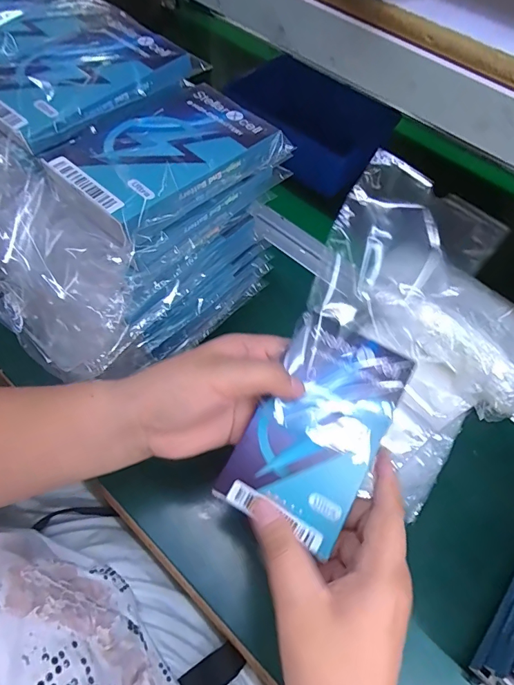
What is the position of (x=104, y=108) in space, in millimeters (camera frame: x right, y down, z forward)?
(-98, -150, 264)

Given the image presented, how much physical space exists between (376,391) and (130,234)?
6.88 inches

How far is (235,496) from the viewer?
0.245 meters

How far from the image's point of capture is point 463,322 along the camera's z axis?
1.203ft

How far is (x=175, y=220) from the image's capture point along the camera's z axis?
0.256m

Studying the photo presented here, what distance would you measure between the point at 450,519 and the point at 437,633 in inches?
3.18

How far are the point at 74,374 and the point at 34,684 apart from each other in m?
0.159

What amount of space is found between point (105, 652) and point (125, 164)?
281 millimetres

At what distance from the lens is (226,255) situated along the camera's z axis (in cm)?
33.3

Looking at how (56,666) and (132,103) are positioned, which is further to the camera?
(132,103)

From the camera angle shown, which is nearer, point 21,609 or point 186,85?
point 21,609

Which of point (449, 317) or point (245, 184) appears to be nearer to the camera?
point (245, 184)

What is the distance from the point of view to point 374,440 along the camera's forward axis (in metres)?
0.254

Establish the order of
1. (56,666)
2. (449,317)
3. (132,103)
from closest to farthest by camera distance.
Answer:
(56,666) → (132,103) → (449,317)

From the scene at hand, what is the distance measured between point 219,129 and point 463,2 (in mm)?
204

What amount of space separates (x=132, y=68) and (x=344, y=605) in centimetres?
34.2

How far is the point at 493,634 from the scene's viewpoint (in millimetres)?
281

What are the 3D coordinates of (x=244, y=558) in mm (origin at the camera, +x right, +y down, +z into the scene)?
(-11, 202, 385)

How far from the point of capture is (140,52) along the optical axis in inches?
10.88

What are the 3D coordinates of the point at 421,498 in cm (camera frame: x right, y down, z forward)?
(13.4, 12.8, 33.6)

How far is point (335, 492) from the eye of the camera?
0.244 m

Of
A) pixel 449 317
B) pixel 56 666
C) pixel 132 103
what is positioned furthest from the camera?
pixel 449 317

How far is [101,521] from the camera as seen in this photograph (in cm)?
39.2
